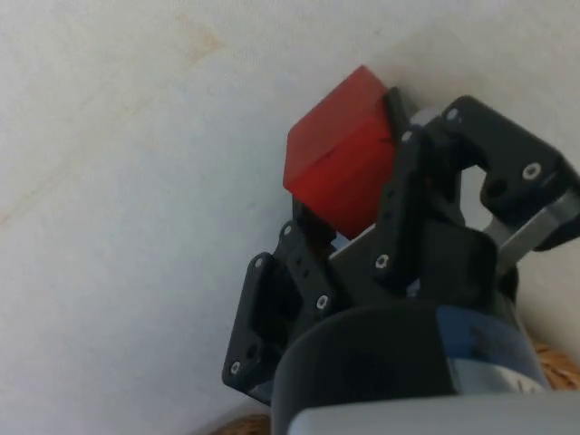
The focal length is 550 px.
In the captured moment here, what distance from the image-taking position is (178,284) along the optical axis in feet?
1.130

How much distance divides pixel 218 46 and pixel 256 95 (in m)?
0.028

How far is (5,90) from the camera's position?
268mm

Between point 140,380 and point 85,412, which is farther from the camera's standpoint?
point 85,412

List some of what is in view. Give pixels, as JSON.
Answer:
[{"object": "cube", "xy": [340, 163]}]

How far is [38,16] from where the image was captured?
24.5 cm

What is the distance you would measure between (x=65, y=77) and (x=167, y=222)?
0.092 meters

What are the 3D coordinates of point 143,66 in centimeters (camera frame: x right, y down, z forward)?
(-6.8, -7.4, 25.6)

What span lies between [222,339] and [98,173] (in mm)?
143

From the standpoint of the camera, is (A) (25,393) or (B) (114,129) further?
(A) (25,393)

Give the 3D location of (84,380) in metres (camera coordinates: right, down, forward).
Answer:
(-0.154, 0.114, 0.414)

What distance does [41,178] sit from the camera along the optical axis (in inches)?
11.77

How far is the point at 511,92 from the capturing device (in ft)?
0.830

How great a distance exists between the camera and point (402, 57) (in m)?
0.246

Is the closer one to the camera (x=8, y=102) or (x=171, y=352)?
(x=8, y=102)

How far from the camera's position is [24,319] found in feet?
1.225

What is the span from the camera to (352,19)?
0.237 metres

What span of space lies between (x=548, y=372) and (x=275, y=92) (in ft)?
0.641
